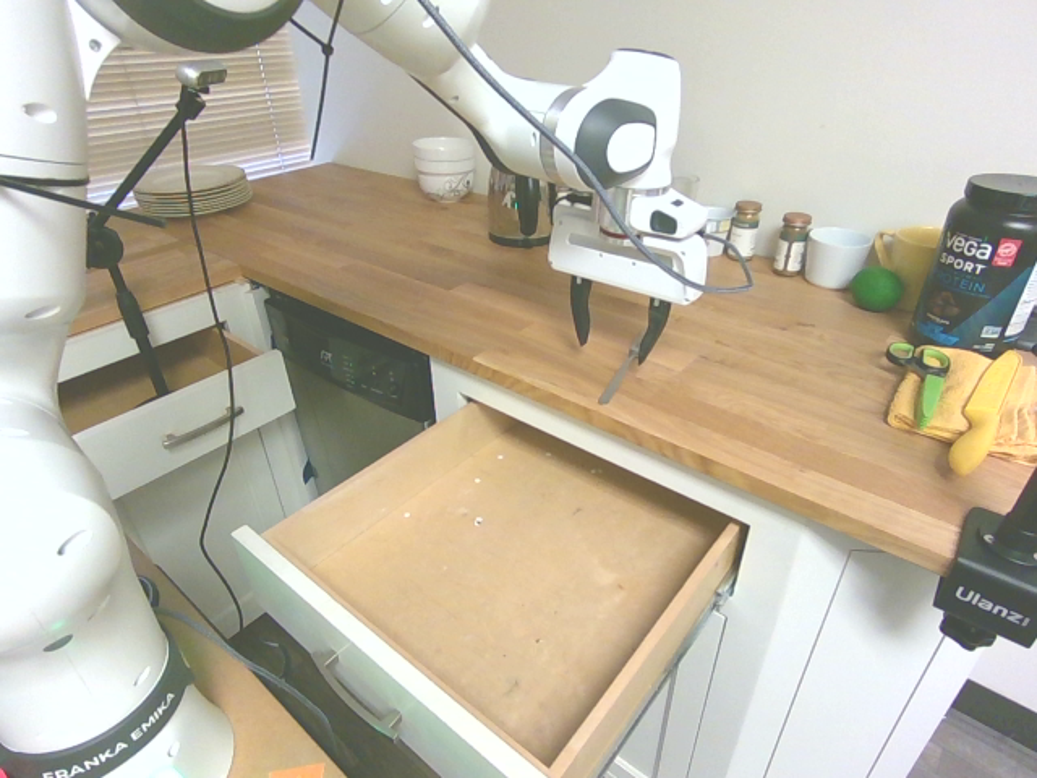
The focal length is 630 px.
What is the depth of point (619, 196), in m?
0.68
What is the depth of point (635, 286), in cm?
73.9
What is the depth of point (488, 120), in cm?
63.7
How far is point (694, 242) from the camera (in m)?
0.68
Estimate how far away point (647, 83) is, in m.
0.61
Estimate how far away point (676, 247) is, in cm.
68.1
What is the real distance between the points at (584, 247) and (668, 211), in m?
0.12
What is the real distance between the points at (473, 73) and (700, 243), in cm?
29.4
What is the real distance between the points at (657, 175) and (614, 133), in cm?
10.6
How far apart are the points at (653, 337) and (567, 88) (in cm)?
30.3
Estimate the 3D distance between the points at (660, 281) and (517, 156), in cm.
21.1
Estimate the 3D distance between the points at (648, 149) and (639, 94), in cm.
5.1
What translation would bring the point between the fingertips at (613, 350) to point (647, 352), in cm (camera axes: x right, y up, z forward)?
3.6, -0.4, -4.1
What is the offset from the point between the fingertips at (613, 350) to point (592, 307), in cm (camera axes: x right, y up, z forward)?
-2.7, 5.6, -0.1
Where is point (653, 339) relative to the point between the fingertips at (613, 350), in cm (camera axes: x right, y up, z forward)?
4.3, 1.1, -4.6
